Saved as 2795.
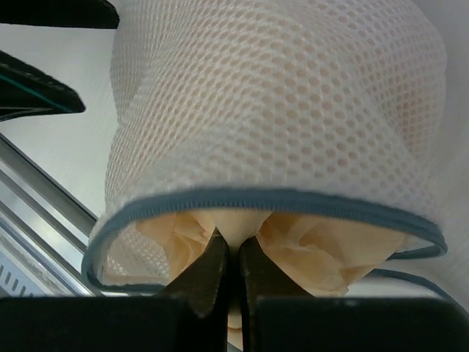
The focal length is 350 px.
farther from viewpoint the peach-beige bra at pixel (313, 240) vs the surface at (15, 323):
The peach-beige bra at pixel (313, 240)
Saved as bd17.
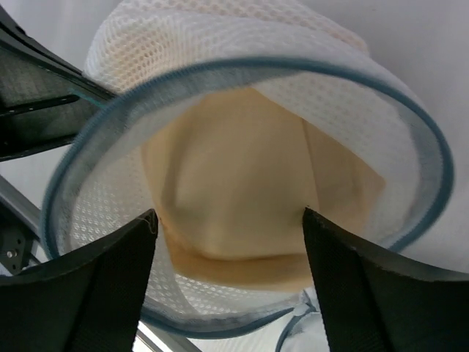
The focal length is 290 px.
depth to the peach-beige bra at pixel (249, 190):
137mm
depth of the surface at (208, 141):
135mm
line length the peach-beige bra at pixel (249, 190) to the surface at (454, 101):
121mm
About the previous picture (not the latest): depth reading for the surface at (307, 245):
135mm
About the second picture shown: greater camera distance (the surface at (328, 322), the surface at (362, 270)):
The surface at (328, 322)
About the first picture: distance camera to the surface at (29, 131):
316mm
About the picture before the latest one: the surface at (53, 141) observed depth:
309mm
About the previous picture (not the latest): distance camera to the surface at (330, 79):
97mm
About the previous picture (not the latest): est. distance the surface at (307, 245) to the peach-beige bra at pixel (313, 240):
3mm
